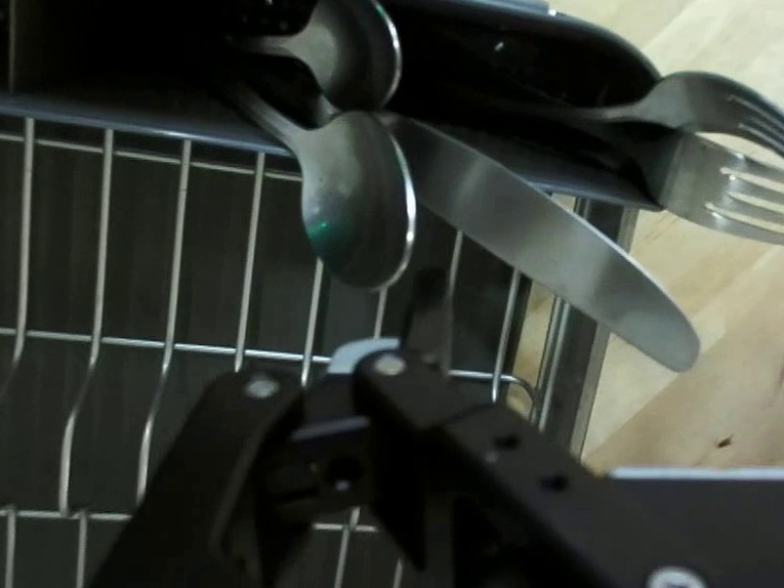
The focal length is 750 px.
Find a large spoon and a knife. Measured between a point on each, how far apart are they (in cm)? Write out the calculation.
Large spoon: at (358, 189), depth ≈ 18.2 cm
Knife: at (476, 194), depth ≈ 19.2 cm
Difference across the image ≈ 2.8 cm
Depth difference = 19.2 - 18.2 = 1.0 cm
Total distance = √(difference across the image² + depth difference²) = √(2.8² + 1.0²) = 3.0 cm
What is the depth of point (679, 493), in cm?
9.2
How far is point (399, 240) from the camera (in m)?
0.171
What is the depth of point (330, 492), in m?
0.115
